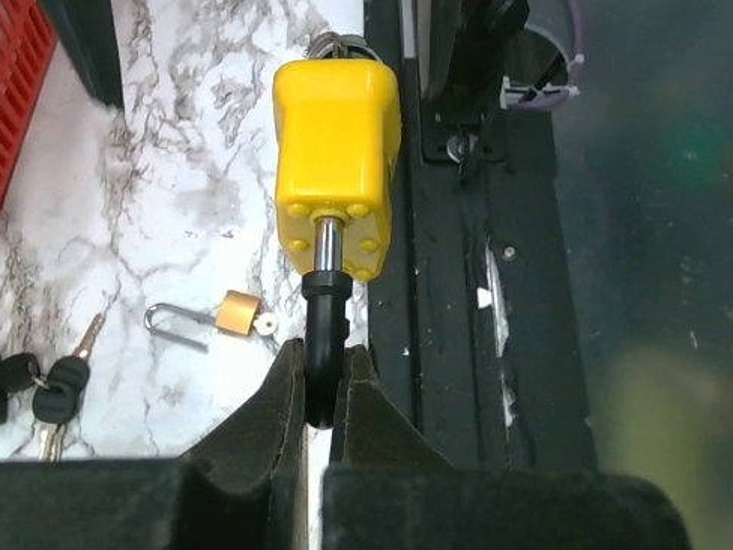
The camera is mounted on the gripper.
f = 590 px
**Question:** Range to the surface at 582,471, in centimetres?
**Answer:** About 41.2 cm.

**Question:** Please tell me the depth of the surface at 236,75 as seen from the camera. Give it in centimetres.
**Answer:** Its depth is about 51.6 cm.

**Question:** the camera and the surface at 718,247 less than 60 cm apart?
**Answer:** Yes.

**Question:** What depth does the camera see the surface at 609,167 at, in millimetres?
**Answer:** About 503 mm.

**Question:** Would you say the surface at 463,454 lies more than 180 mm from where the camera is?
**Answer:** Yes.

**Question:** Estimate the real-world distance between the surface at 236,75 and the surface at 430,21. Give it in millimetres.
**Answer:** Close to 405 mm.

